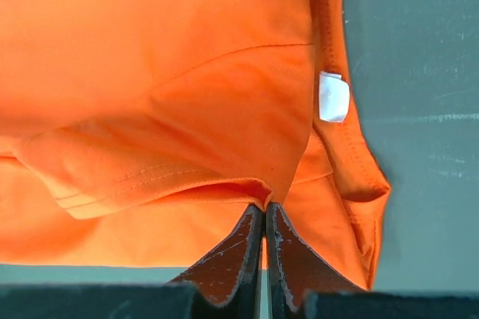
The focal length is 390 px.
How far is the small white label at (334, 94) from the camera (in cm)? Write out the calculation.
Real size ≈ 2.6 cm
Opposite edges: (333, 121), (335, 74)
Size in the image = √((335 − 333)² + (121 − 74)²) = 47 px
Depth = focal length × real size ÷ size in the image = 390 × 2.6 ÷ 47 = 21.6 cm
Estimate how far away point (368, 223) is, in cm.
23.0
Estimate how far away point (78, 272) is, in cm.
32.8
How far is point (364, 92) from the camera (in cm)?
21.9
